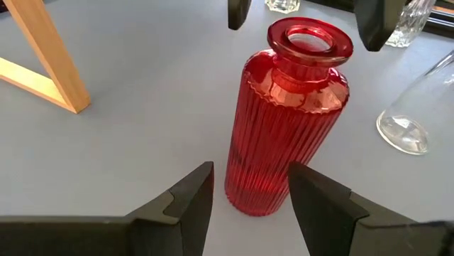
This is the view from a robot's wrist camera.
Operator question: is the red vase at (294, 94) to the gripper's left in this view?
No.
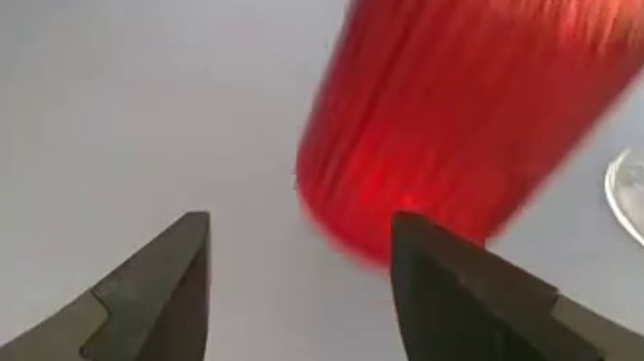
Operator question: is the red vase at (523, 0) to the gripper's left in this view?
No.
